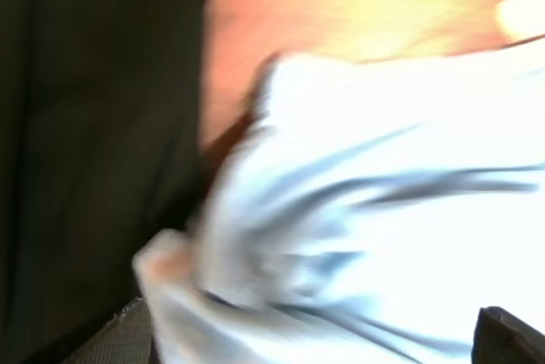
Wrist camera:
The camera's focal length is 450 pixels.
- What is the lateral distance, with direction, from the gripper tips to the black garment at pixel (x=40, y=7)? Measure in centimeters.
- 9.3 cm left
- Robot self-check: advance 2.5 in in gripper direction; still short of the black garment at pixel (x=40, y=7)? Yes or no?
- yes
